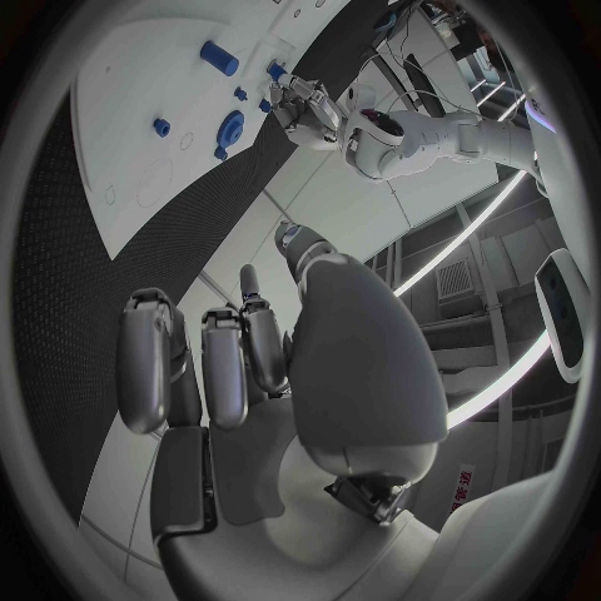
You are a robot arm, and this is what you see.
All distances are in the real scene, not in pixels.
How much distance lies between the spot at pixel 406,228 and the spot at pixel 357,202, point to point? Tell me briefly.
Estimated: 1.8 feet.
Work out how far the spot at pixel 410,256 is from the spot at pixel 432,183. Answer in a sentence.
They're about 9.4 feet apart.
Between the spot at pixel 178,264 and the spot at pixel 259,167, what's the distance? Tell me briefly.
1.5 feet or so.
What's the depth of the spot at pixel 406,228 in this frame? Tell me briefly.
Around 4.8 feet.
